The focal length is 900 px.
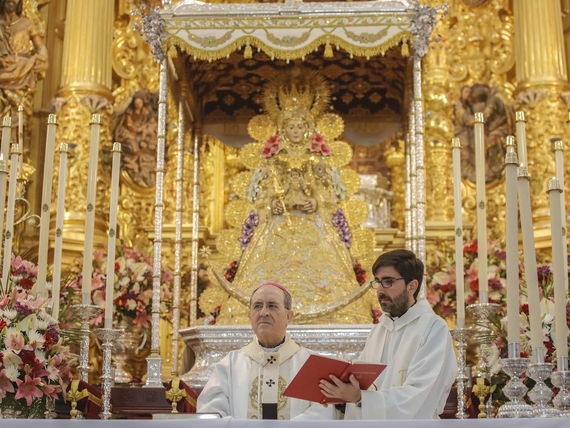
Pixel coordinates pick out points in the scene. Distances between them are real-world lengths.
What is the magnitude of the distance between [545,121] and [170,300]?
12.7 ft

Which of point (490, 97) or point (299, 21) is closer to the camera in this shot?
point (299, 21)

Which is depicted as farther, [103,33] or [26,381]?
[103,33]

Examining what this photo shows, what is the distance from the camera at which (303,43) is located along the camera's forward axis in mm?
6899

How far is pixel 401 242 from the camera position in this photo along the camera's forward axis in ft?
27.6

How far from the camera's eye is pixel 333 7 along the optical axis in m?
6.90

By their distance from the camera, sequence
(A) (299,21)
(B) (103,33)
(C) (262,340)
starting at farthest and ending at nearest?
(B) (103,33), (A) (299,21), (C) (262,340)

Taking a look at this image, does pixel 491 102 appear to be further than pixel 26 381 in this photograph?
Yes

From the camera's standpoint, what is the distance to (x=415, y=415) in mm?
3563

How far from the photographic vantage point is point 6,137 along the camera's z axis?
5239mm

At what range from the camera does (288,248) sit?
7.22m

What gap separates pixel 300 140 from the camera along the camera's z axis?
7.57 metres

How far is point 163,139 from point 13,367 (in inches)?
115

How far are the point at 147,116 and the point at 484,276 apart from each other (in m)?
5.19

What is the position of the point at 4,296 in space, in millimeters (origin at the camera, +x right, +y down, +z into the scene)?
(-1441, 424, 4646)

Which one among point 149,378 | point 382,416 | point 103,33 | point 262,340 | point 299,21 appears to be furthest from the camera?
point 103,33

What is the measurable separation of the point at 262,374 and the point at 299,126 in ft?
12.1

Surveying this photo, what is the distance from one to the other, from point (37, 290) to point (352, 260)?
3.21m

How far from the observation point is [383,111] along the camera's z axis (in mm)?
8293

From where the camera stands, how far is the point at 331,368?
338cm

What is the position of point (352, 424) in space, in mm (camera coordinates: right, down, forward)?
(206, 646, 2778)

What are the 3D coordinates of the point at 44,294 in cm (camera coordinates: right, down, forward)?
(-126, 42, 475)

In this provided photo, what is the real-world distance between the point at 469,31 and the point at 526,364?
6.30 m
